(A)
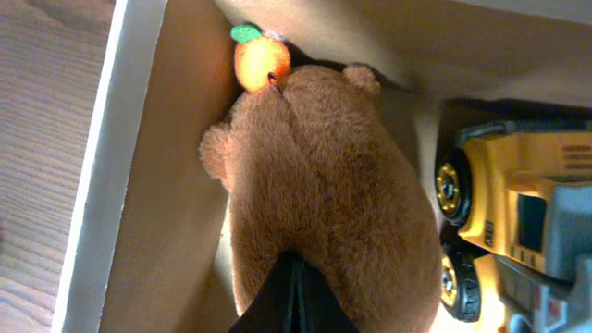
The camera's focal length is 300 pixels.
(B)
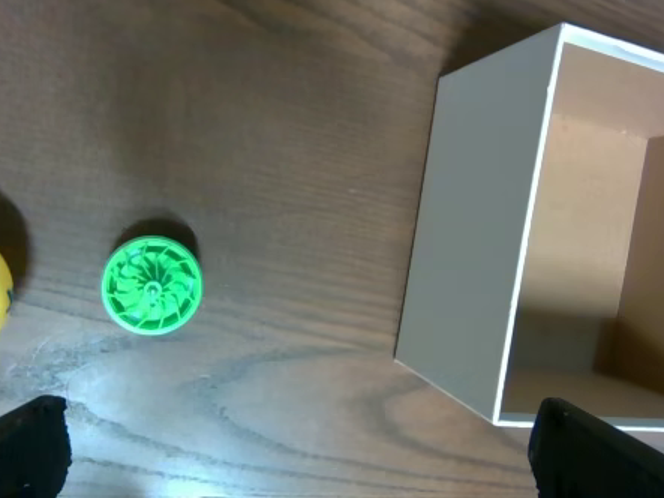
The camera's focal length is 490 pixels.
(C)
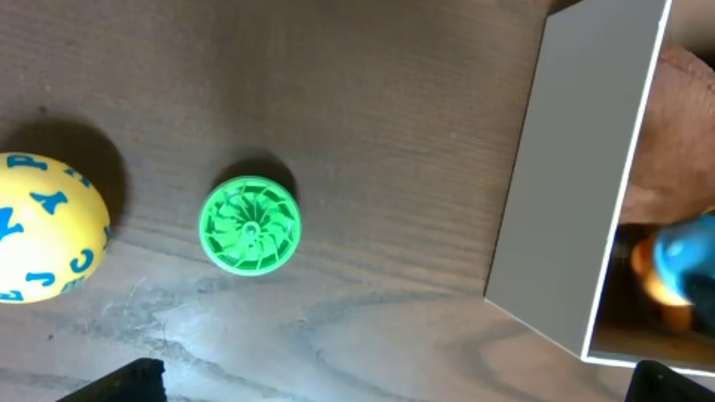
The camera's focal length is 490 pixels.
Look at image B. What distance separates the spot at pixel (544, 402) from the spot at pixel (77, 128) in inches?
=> 9.9
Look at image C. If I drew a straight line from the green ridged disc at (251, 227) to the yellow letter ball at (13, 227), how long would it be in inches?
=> 3.8
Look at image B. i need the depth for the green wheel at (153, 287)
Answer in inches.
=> 9.6
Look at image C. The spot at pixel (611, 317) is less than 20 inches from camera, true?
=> Yes
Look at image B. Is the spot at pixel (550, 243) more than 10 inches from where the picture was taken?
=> Yes
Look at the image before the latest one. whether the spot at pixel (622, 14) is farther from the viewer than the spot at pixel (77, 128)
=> Yes
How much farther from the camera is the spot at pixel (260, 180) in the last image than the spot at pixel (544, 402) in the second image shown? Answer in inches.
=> 6.2
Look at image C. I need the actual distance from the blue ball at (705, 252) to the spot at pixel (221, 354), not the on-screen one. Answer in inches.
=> 10.6
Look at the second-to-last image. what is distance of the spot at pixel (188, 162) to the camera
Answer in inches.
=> 10.6
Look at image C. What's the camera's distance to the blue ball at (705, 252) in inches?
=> 9.4
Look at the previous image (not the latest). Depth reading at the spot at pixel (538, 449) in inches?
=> 3.8
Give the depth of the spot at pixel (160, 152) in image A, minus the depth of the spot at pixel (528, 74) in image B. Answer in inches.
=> -6.5
